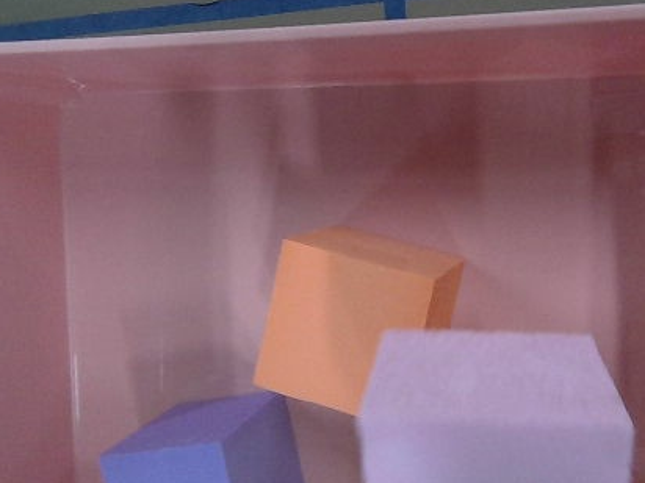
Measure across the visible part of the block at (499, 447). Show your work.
Real size ~ 5.9 cm
Opposite edges: (362, 447), (631, 447)
Apparent size = 631 - 362 = 269 px
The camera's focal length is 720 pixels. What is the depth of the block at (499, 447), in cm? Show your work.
Distance = focal length * real size / apparent size = 720 * 5.9 / 269 = 15.8 cm
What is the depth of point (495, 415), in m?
0.160
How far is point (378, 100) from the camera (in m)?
0.333
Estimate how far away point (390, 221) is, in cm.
33.5
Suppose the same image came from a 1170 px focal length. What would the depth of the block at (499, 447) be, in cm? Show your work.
Distance = focal length * real size / apparent size = 1170 * 5.9 / 269 = 25.7 cm
